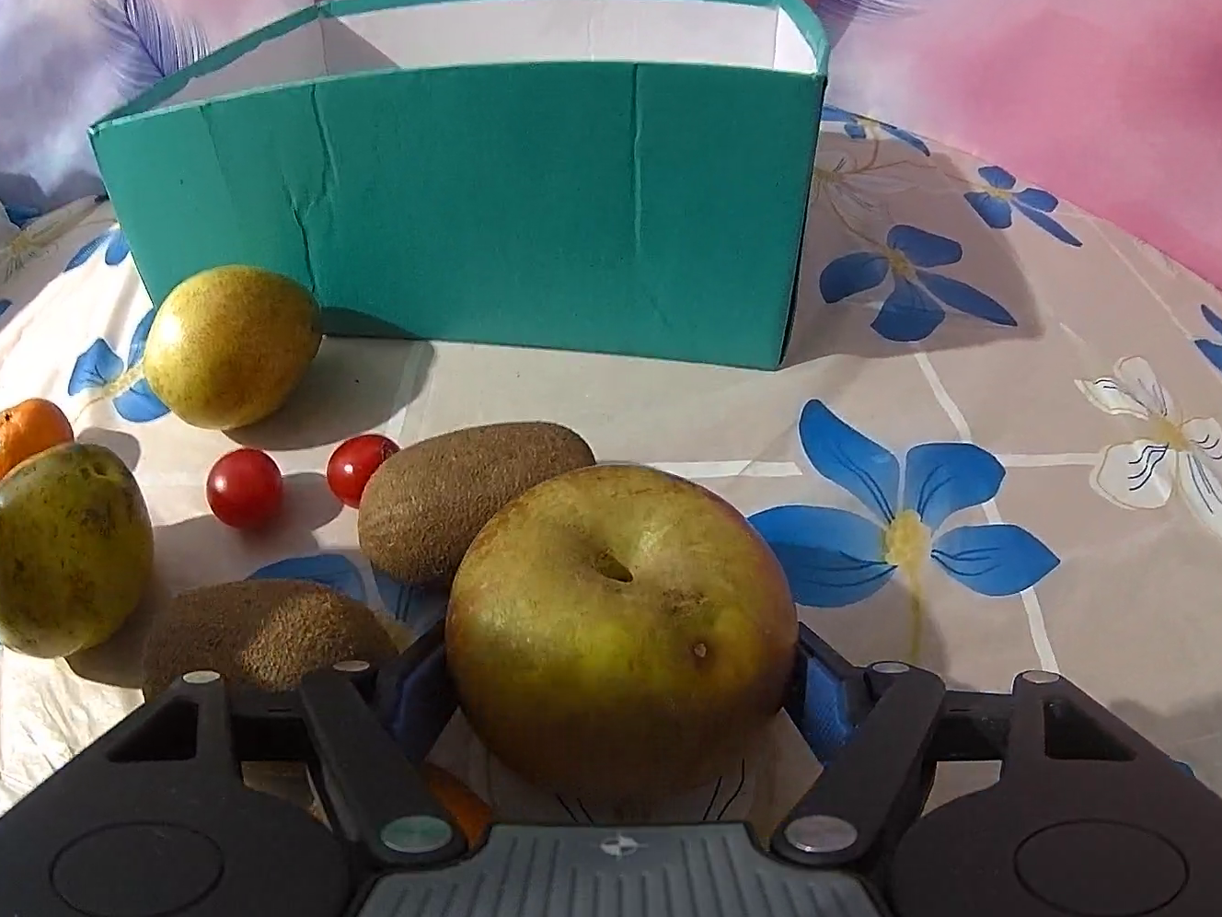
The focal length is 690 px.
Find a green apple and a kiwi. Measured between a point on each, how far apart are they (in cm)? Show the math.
Green apple: pixel (622, 627), depth ≈ 10.1 cm
Kiwi: pixel (433, 493), depth ≈ 16.3 cm
Gap across the image ≈ 4.9 cm
Depth gap = 16.3 - 10.1 = 6.2 cm
Total distance = √(gap across the image² + depth gap²) = √(4.9² + 6.2²) = 7.9 cm
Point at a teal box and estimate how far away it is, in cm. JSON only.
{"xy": [515, 161], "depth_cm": 18.9}
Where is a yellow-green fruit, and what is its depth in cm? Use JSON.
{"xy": [70, 536], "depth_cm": 13.6}
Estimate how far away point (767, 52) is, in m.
0.32
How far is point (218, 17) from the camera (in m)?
0.33
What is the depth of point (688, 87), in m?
0.17
